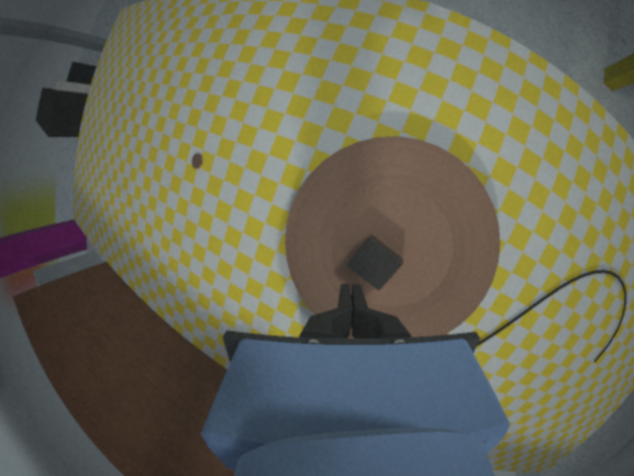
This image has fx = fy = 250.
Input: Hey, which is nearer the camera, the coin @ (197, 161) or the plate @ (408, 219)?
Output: the plate
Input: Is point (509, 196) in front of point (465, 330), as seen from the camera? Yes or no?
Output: yes
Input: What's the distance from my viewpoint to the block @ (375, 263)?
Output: approx. 23.5 cm
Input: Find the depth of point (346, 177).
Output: approx. 23.7 cm
